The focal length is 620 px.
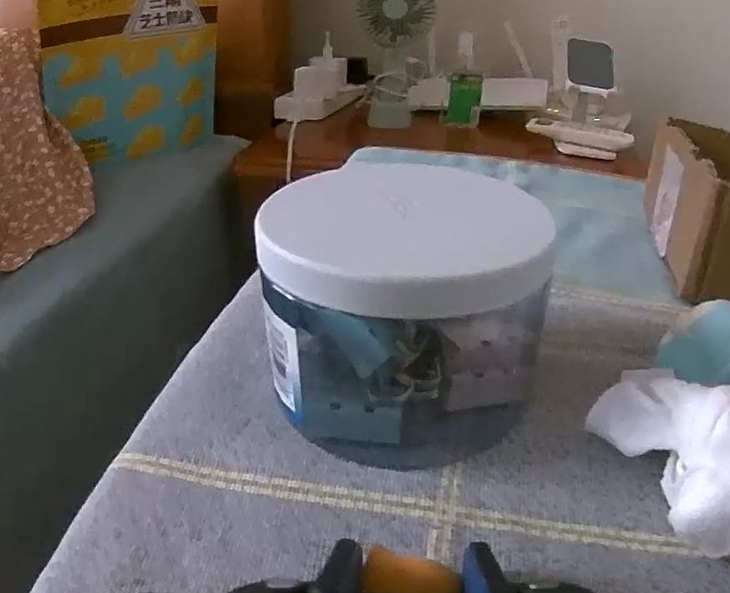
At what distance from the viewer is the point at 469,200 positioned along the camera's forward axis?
212 millimetres

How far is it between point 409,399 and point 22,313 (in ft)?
1.34

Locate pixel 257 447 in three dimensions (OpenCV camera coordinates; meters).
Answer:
(-0.037, 0.050, 0.206)

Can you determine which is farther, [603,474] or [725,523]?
[603,474]

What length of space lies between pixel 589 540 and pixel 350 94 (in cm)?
81.1

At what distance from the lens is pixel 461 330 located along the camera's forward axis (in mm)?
174

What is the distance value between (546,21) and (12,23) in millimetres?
902

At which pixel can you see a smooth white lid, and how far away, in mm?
(407, 302), 166 mm

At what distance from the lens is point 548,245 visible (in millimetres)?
181

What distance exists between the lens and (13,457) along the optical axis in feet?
1.39

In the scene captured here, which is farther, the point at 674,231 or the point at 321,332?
the point at 674,231

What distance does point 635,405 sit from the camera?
0.598 ft

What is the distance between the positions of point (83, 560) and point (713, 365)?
0.711 ft

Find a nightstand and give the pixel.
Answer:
(408, 136)

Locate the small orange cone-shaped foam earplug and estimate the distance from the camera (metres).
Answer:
(410,579), 0.140 metres

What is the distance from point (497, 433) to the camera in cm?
20.5

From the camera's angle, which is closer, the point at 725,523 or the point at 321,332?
the point at 725,523

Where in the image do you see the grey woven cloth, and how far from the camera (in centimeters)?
[575, 554], 16.2 centimeters

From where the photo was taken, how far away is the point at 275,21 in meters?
0.84

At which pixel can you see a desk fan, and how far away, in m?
(394, 14), 0.754 m

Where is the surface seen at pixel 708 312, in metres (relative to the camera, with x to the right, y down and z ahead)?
(0.122, 0.002, 0.199)

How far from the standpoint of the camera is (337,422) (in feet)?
0.65
